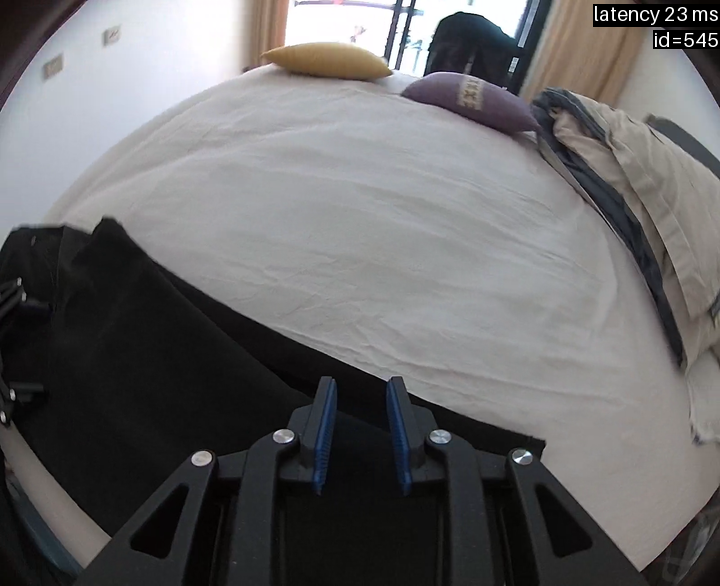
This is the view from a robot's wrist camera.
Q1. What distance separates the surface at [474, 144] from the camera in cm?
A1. Close to 50.1 cm.

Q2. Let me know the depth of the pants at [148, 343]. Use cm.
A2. Its depth is about 15.0 cm.

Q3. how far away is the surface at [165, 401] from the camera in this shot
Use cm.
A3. Around 13.6 cm.

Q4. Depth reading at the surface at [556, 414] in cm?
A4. Estimated at 20.9 cm.

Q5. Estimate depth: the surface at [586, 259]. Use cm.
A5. 36.1 cm, roughly.

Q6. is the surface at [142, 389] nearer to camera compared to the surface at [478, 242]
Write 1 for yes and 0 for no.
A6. 1

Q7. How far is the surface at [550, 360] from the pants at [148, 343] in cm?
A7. Somewhere around 36.3 cm.

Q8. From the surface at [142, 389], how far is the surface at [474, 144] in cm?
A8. Close to 70.0 cm.

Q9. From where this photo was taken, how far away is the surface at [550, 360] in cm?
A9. Approximately 24.0 cm.

